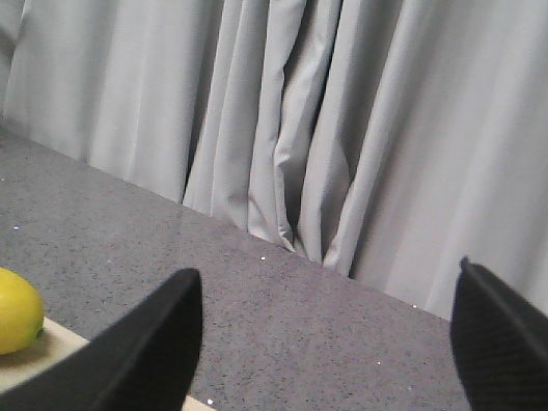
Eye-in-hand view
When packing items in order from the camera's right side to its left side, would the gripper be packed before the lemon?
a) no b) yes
b
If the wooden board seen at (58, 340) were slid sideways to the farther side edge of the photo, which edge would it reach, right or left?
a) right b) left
a
